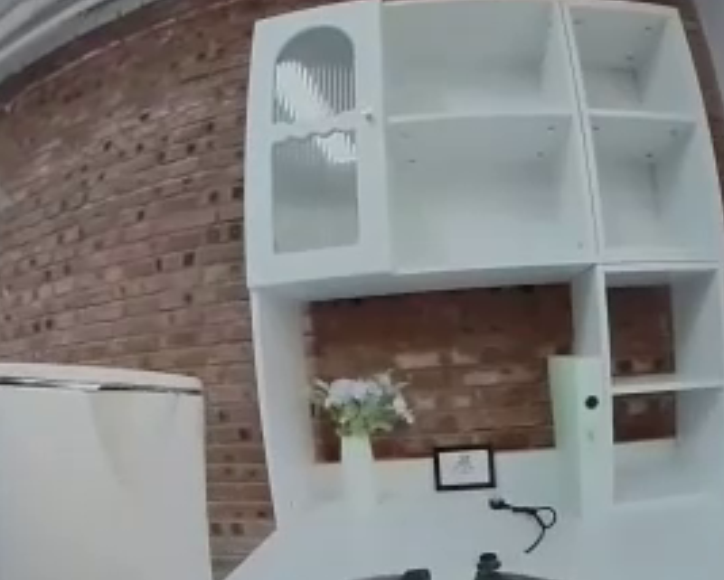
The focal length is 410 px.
So how far away from us is the point at column 324, row 502 in this picture? 0.932 m
how far is it the point at column 519, row 318 to the point at column 532, row 516 0.527 m
In terms of distance from the camera, does the point at column 532, row 516 exceed the point at column 120, row 350? Answer yes or no. No
If you stretched a string from the point at column 348, row 126 straight to the point at column 337, row 489, how long would it be? 0.878 m
